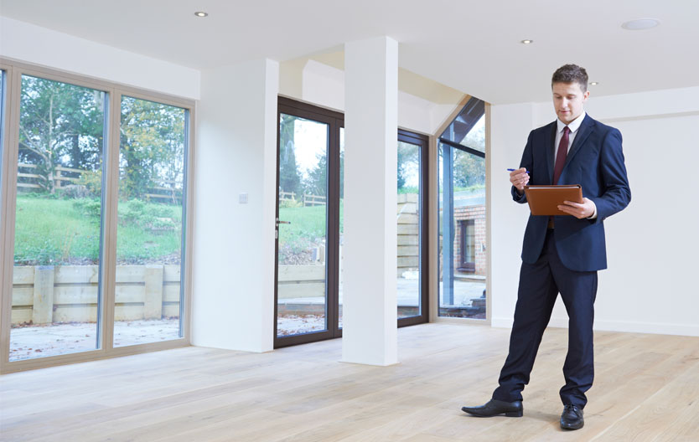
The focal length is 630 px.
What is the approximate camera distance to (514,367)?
9.10 feet

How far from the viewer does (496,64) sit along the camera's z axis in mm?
5234

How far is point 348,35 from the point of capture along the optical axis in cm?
443

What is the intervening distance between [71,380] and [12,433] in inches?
45.9

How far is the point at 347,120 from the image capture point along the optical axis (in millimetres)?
4504

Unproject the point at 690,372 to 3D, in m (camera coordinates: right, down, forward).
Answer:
(2.19, 0.97, 4.07)

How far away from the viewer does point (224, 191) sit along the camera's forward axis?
5148mm

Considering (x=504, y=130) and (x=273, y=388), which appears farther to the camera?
(x=504, y=130)

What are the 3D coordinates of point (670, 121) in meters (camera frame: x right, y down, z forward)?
(3.11, -0.96, 6.13)

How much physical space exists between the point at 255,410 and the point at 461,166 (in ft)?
15.1

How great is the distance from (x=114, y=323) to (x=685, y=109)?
5.39 metres

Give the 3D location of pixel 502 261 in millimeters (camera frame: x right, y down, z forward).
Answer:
(1580, 420, 6535)

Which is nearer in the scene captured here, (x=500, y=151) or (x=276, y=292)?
(x=276, y=292)

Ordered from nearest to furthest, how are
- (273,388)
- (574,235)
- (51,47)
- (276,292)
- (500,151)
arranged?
1. (574,235)
2. (273,388)
3. (51,47)
4. (276,292)
5. (500,151)

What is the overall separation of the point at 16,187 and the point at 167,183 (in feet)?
4.06

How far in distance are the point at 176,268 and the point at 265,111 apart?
58.4 inches

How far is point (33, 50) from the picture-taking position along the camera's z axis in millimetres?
4207

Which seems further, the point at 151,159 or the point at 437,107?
the point at 437,107

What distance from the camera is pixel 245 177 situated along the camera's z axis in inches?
198

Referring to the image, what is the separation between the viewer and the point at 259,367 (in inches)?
166

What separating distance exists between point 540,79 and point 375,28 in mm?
2056

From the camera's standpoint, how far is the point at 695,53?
4887mm

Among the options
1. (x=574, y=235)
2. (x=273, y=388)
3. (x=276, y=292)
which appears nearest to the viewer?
(x=574, y=235)
